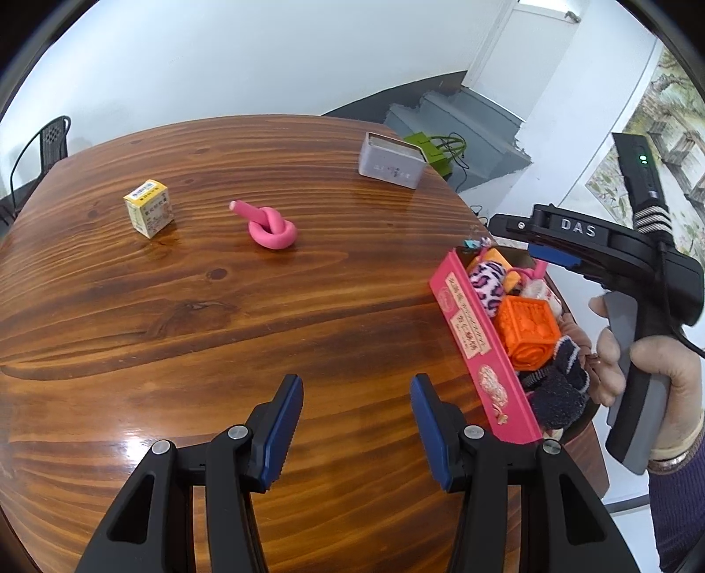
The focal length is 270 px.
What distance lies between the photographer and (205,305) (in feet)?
0.753

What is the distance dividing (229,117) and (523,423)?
0.775 m

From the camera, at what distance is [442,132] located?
1.367 metres

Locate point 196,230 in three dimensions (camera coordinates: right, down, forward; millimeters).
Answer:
(-192, -95, 274)

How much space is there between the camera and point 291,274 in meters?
0.275

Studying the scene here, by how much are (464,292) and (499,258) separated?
0.305ft

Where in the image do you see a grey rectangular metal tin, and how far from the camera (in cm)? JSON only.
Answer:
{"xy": [390, 161], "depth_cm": 40.1}

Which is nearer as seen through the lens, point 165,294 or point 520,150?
point 165,294

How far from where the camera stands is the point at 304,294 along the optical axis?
265mm

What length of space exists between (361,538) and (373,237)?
0.328 meters

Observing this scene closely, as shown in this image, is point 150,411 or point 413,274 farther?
point 413,274

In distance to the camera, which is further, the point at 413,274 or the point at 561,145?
the point at 561,145

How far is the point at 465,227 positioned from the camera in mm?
425

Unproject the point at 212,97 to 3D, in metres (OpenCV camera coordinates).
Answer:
(-0.906, -1.333, 1.123)

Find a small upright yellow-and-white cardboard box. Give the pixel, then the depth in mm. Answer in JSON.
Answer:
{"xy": [148, 207], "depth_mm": 222}

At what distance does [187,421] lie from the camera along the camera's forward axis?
0.562 feet

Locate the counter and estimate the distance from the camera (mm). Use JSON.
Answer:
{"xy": [220, 331], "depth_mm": 221}

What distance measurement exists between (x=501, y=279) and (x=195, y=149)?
0.532m

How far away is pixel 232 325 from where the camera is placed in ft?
0.745

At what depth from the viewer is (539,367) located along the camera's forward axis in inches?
8.88
